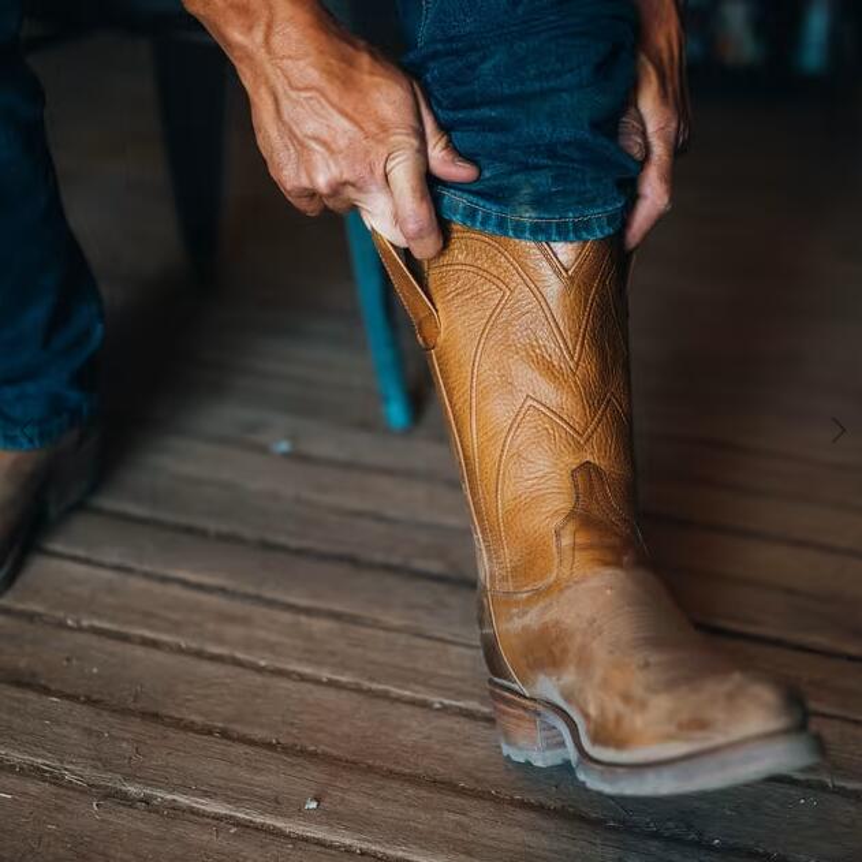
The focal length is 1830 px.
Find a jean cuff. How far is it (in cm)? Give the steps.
Pixel: (527, 223)
Edges: (437, 209), (619, 228)
Apparent span = √((619 − 437)² + (228 − 209)²) = 183 px
Actual span ≈ 11.0 cm
Distance = focal length × actual span / apparent span = 1830 × 11.0 / 183 = 110.0 cm
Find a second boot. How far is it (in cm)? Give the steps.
Pixel: (575, 529)
Edges: (461, 226), (674, 791)
Apparent span = √((674 − 461)² + (791 − 226)²) = 604 px
Actual span ≈ 36.7 cm
Distance = focal length × actual span / apparent span = 1830 × 36.7 / 604 = 111.2 cm
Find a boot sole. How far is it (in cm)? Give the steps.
Pixel: (640, 777)
Edges: (500, 734), (820, 758)
Apparent span = √((820 − 500)² + (758 − 734)²) = 321 px
Actual span ≈ 17.6 cm
Distance = focal length × actual span / apparent span = 1830 × 17.6 / 321 = 100.3 cm
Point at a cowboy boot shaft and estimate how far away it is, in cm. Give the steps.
Pixel: (537, 403)
Edges: (512, 239), (562, 578)
Apparent span = √((562 − 512)² + (578 − 239)²) = 343 px
Actual span ≈ 20.9 cm
Distance = focal length × actual span / apparent span = 1830 × 20.9 / 343 = 111.5 cm
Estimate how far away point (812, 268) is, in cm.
209.2
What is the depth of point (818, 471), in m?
1.530
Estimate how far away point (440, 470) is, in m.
1.522
